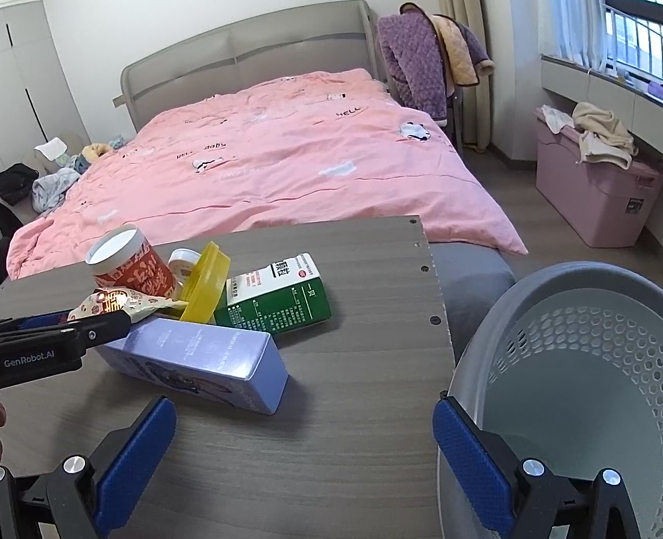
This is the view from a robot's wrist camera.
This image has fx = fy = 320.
Checking: how far is point column 213, row 470 from the wrapper near column 121, row 303, in meters? Number only. 0.129
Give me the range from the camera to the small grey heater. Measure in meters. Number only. not in frame
